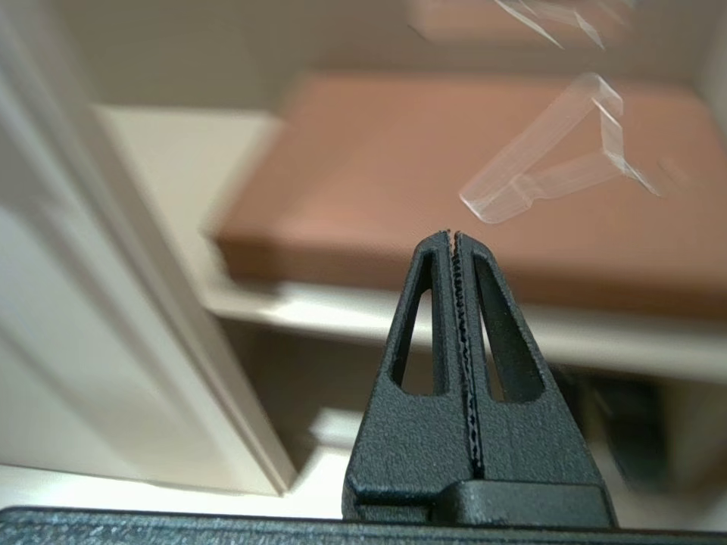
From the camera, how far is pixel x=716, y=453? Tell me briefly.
24.5in from the camera.
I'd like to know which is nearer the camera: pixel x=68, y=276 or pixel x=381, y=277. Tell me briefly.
Pixel x=68, y=276 is closer to the camera.
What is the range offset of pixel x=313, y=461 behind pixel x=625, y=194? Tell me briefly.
I'd say 13.5in.
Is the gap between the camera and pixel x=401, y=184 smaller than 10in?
Nope.
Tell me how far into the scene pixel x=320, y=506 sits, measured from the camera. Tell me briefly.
Somewhere near 34.6in.
